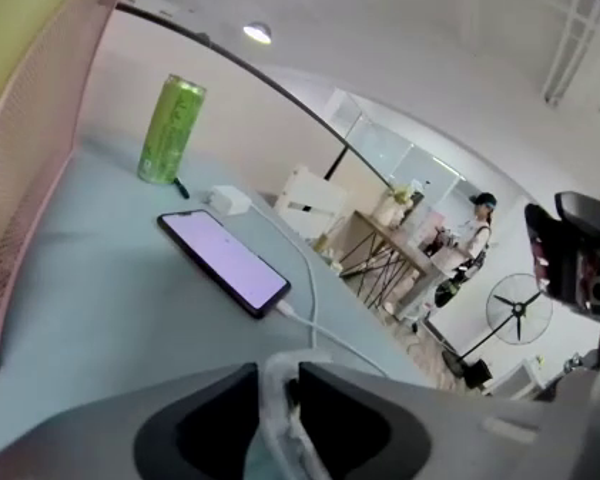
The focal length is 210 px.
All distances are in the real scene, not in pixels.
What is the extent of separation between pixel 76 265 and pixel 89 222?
0.191ft

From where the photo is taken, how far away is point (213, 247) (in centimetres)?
21.7

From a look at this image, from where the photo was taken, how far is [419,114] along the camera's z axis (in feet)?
9.254

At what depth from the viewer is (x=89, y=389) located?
63mm

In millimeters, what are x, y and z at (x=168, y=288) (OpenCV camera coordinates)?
(-106, 38, 150)

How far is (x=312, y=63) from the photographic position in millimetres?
3700

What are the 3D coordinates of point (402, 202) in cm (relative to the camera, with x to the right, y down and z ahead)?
(77.9, -28.7, 158.6)

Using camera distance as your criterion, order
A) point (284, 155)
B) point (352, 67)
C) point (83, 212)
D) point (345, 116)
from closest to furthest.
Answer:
point (83, 212), point (284, 155), point (352, 67), point (345, 116)

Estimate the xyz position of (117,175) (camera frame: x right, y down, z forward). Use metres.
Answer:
(-0.242, -0.094, 0.225)

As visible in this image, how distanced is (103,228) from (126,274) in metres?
0.062

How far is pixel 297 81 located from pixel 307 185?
487.9 cm

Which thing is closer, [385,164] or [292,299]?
[292,299]

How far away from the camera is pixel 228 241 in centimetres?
24.1

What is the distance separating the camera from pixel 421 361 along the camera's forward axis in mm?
1863

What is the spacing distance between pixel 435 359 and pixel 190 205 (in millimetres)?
2852

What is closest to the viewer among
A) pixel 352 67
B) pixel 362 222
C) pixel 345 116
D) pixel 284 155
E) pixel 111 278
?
pixel 111 278

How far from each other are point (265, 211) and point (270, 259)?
16.5cm

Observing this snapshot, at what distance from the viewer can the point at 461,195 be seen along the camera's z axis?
14.068 ft

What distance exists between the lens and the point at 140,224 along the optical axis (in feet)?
0.608

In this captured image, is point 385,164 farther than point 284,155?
Yes

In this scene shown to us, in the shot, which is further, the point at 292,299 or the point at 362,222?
the point at 362,222

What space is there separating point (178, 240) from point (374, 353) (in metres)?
0.262

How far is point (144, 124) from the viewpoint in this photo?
37.5 cm
